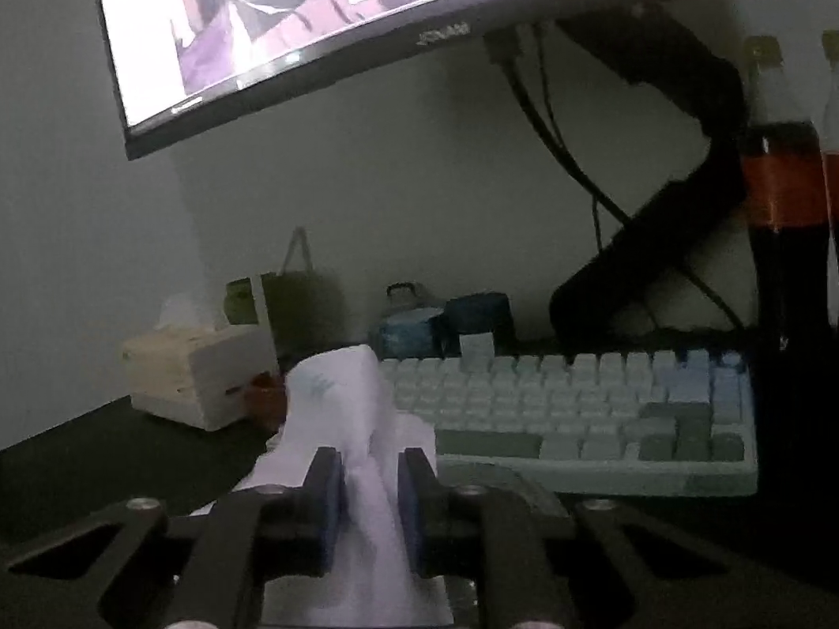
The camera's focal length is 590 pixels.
Does the tissue box measure wider than 50 millimetres across? True or false?
Answer: True.
Do you think the tissue box or the white keyboard is closer to the camera?
Answer: The white keyboard.
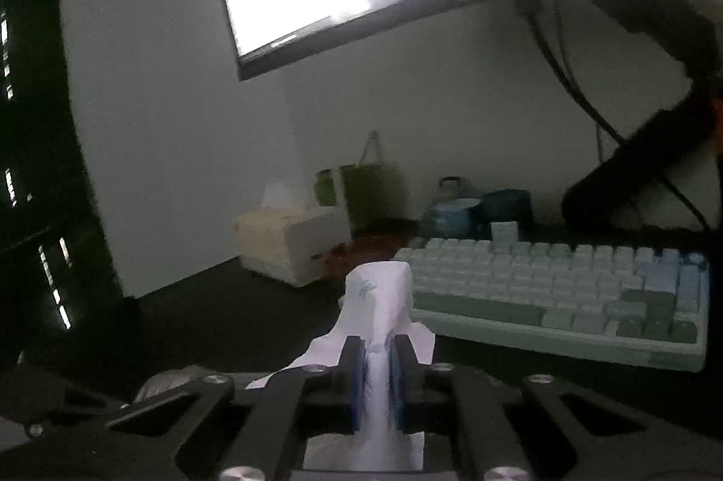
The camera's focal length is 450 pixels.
Do you think the white keyboard or the tissue box at column 285, row 245 is closer to the camera?
Answer: The white keyboard.
